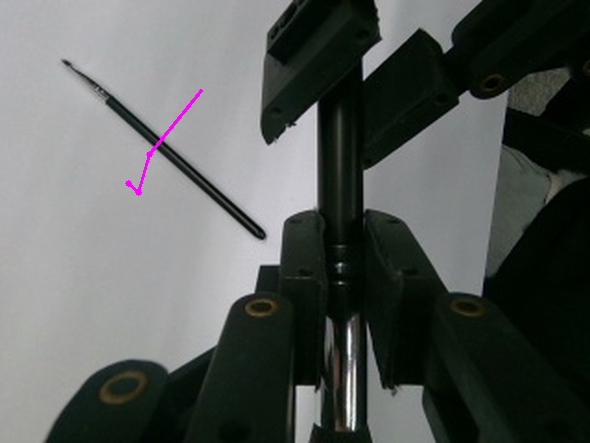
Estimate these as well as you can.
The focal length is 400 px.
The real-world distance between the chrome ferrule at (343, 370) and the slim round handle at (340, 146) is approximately 49 millimetres.
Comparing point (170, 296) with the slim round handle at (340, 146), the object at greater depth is point (170, 296).
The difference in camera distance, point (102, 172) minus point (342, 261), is 125 millimetres.
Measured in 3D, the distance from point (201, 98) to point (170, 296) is 109 millimetres.
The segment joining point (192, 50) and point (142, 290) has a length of 137 millimetres.
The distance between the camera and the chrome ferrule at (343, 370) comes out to 88 millimetres.
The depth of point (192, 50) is 229 millimetres.
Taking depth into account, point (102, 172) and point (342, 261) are 172 millimetres apart.
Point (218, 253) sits 209 millimetres from the camera.
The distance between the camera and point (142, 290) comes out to 204 millimetres.
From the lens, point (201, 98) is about 224 millimetres away.
